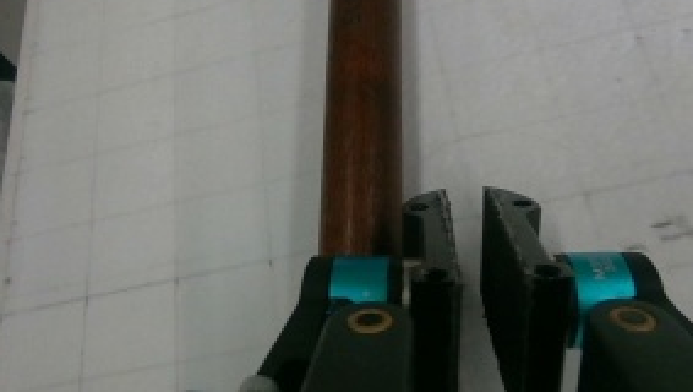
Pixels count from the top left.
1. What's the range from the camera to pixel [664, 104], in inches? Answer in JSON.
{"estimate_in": 4.4}
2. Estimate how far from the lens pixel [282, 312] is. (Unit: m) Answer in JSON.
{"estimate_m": 0.119}
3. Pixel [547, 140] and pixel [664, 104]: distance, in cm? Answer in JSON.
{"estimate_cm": 2.7}
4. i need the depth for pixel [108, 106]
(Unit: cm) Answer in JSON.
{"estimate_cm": 15.7}
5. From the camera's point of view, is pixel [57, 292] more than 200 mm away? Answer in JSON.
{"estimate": false}
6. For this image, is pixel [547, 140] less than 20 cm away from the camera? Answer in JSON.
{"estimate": true}
